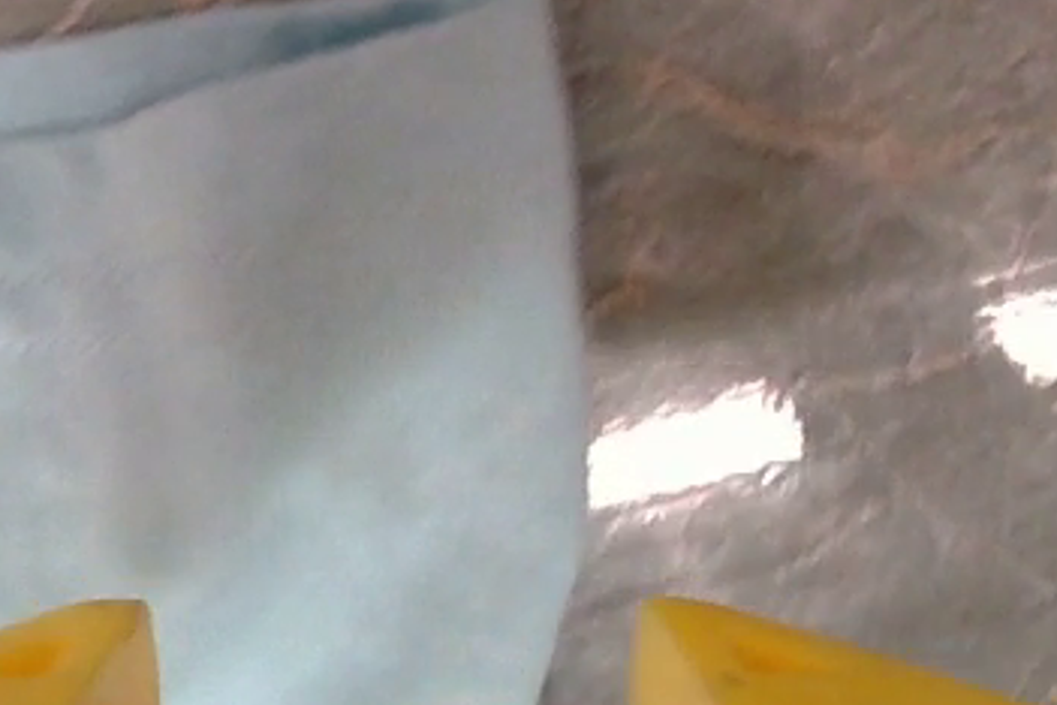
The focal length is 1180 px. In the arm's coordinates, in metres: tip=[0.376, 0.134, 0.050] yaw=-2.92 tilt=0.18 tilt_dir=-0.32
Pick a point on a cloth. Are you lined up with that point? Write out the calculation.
Cloth: pixel (164, 399)
Going straight down, the gripper lands at: (435, 460)
Error right in the image ≈ -0.029 m
Error up in the image ≈ 0.005 m
Image right, in the arm's axes = (cos(yaw), sin(yaw)) = (cos(-2.92), sin(-2.92)) = (-0.976, -0.220)
Image up, in the arm's axes = (-sin(yaw), cos(yaw)) = (0.220, -0.976)
Move = error right × image right + error up × image up = -0.029 × (-0.976, -0.220) + 0.005 × (0.220, -0.976) = (0.029, 0.002) m
Goal = tip + move = (0.376, 0.134) + (0.029, 0.002) = (0.405, 0.136) m
Length of the move = √(0.029² + 0.002²) = 0.029 m
Lined up (within 0.02 m)? 0.029 ≥ 0.02, so no
